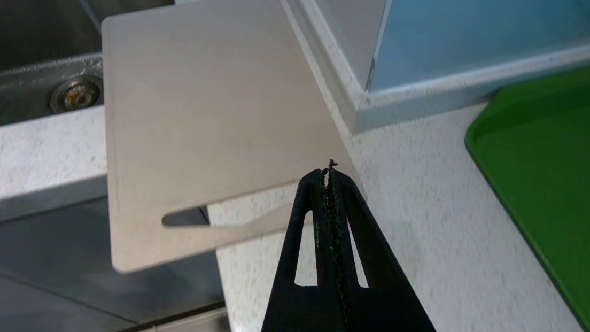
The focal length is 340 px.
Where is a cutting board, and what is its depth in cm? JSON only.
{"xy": [221, 130], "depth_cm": 38.2}
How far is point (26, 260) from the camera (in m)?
0.483
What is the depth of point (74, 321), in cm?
79.7
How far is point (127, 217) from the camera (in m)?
0.332
